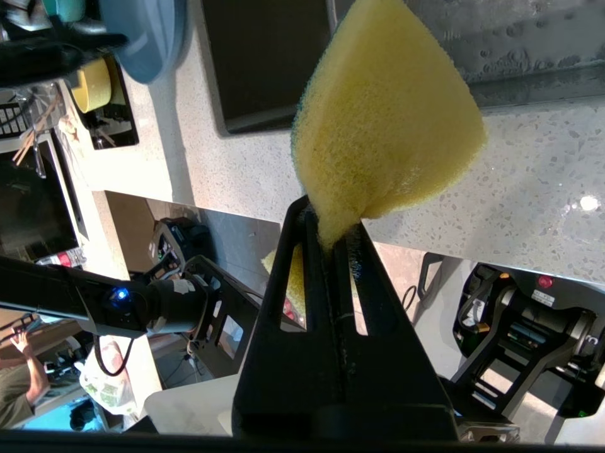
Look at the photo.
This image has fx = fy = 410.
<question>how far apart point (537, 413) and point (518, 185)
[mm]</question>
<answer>It comes to 1035 millimeters.</answer>
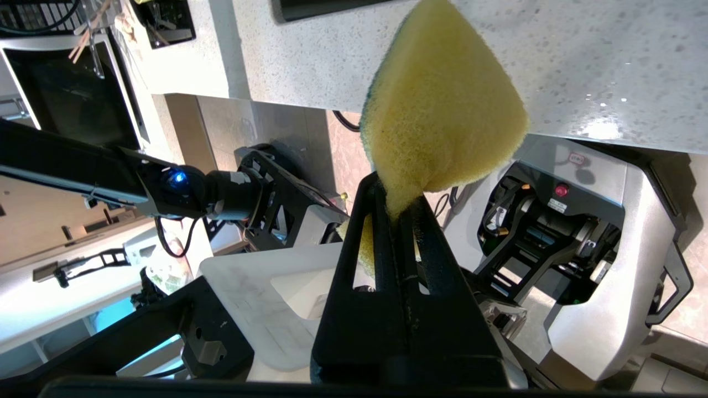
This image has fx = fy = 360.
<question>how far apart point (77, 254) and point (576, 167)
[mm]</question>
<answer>It comes to 3645 millimeters.</answer>
